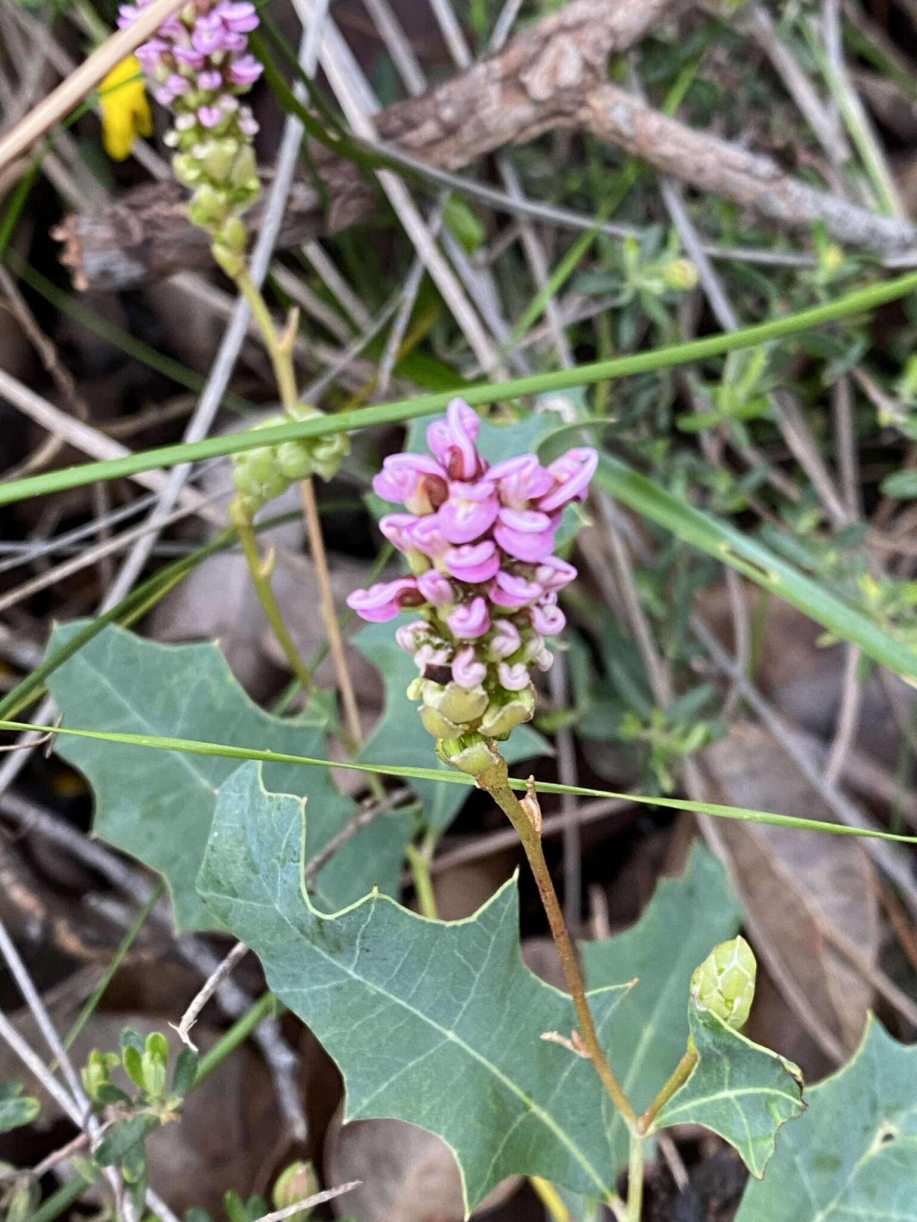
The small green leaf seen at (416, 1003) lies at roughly 19.4 cm from the camera.
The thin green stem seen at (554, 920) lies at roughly 17.5 cm from the camera.
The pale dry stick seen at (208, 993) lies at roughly 19.4 cm from the camera.
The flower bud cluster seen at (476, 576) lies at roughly 14.9 cm from the camera.
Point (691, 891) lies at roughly 24.8 cm from the camera.
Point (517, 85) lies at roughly 27.1 cm from the camera.
